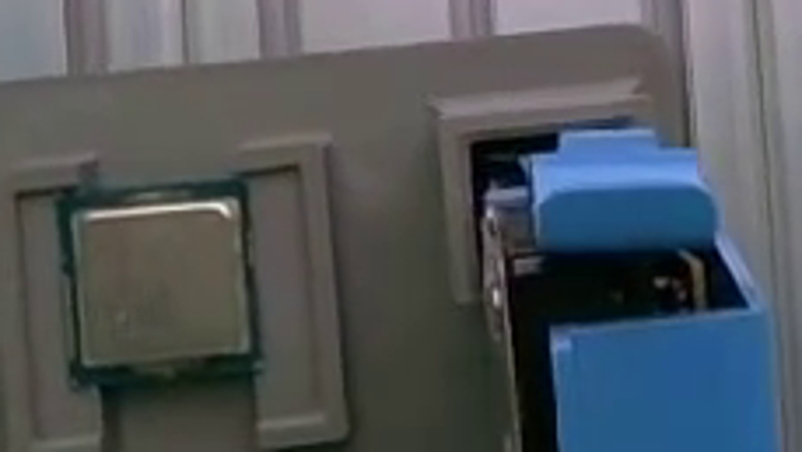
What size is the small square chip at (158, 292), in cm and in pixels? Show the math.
Physical size ≈ 3.6 cm
Edges: (152, 189), (164, 378)
Size in the image = √((164 - 152)² + (378 - 189)²) = 189 px
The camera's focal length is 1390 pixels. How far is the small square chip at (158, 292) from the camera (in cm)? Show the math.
Distance = focal length · physical size / size in the image = 1390 · 3.6 / 189 = 26.5 cm
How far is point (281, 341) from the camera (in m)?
0.268
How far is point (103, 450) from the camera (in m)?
0.267
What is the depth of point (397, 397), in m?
0.277
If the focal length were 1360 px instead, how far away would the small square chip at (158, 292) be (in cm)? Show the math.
Distance = focal length · physical size / size in the image = 1360 · 3.6 / 189 = 25.9 cm
